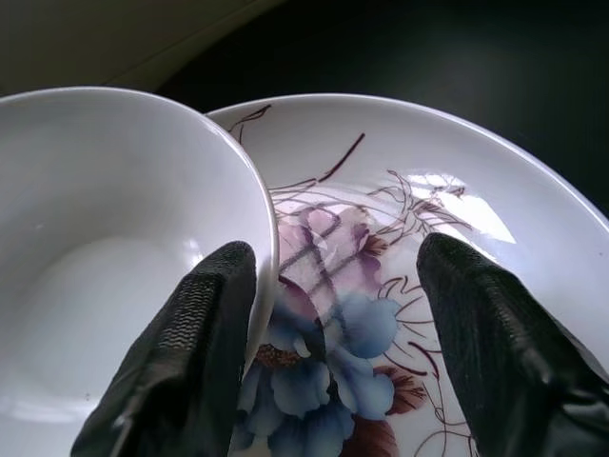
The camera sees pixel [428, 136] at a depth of 6 inches.
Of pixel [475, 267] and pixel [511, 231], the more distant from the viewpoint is pixel [511, 231].
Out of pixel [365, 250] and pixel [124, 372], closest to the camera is pixel [124, 372].
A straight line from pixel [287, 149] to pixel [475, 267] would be 4 inches long.
